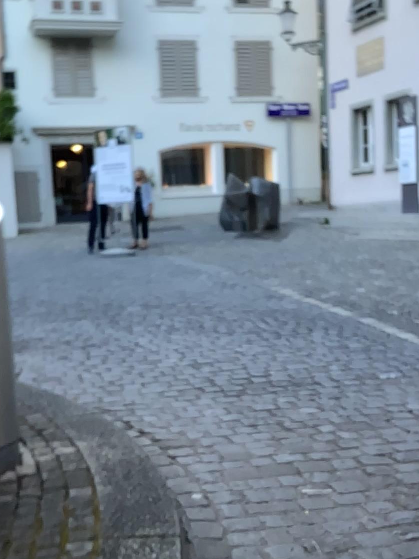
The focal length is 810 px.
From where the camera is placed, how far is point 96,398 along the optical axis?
4679 mm

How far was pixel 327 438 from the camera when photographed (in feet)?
13.1

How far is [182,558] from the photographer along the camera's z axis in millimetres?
2582

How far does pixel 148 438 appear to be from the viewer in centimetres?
394

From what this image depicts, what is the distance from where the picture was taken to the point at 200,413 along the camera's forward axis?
4.45 metres

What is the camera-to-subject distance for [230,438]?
158 inches

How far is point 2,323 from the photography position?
3.28 meters

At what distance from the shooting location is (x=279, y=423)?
4240 millimetres

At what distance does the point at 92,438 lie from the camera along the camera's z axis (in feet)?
12.6
